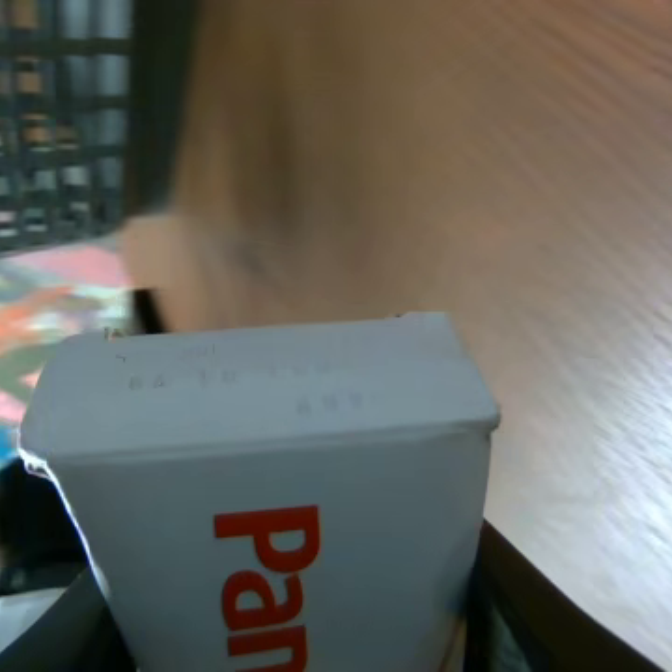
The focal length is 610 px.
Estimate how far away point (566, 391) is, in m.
0.166
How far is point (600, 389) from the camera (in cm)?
15.6
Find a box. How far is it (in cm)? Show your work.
Pixel: (264, 456)
Endpoints: (62, 492), (484, 492)
Size in the image = 484 - 62 = 422 px
Real size ~ 4.5 cm
Distance from the camera = focal length * real size / size in the image = 610 * 4.5 / 422 = 6.5 cm
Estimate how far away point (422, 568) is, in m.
0.070
